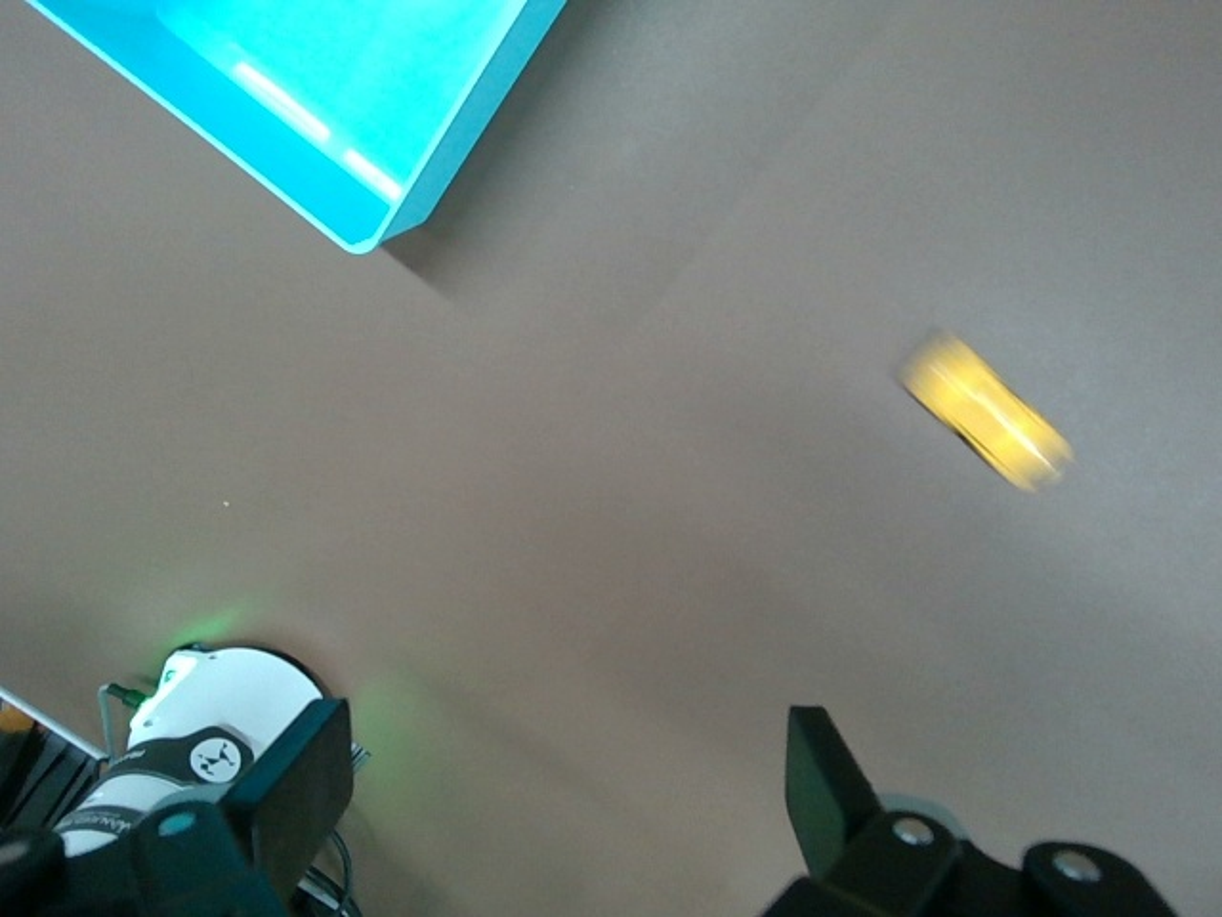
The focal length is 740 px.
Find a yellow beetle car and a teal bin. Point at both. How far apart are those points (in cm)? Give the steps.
Yellow beetle car: at (961, 390), depth ~ 52.6 cm
Teal bin: at (354, 104), depth ~ 50.1 cm
Gap across the image ~ 46.7 cm
Depth gap = 52.6 - 50.1 = 2.5 cm
Total distance = sqrt(gap across the image**2 + depth gap**2) = sqrt(46.7**2 + 2.5**2) = 46.8 cm
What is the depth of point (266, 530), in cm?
62.6
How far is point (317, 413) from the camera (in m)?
0.583
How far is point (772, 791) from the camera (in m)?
0.669
